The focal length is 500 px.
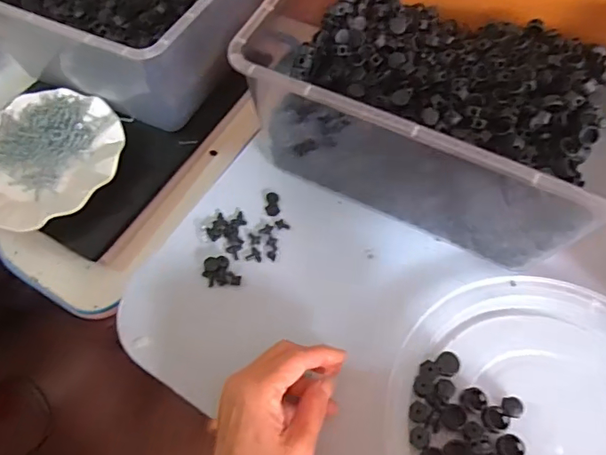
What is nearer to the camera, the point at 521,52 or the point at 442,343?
the point at 442,343

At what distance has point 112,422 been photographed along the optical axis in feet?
3.624

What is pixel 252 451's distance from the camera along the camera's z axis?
1.029 ft

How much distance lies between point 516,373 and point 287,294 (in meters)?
0.183

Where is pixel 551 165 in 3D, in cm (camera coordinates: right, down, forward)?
(20.2, -5.2, 40.8)

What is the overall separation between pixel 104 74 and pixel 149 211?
182 mm

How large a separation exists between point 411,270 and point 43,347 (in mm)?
857

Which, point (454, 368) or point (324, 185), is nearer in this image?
point (454, 368)

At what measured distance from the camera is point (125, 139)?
0.537 meters

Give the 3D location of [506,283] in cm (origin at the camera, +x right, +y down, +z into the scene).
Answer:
(16.6, 4.4, 41.8)

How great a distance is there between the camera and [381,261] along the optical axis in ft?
1.445

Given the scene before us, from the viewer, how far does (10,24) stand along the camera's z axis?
1.836 ft

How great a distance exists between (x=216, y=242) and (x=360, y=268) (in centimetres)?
12.8

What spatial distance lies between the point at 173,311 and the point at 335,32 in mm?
301

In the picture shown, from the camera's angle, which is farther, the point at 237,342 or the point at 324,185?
the point at 324,185

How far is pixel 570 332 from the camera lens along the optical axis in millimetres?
404

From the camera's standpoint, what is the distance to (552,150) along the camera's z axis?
1.367 ft

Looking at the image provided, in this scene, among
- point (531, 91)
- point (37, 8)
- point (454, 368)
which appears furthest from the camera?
point (37, 8)

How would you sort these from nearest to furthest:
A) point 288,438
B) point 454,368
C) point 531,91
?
point 288,438, point 454,368, point 531,91

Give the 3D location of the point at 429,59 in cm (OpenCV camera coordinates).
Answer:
(12.6, -16.9, 48.5)

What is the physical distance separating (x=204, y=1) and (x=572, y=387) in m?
0.463

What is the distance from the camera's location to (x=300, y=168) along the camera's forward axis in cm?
46.7

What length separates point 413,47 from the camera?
0.491 m
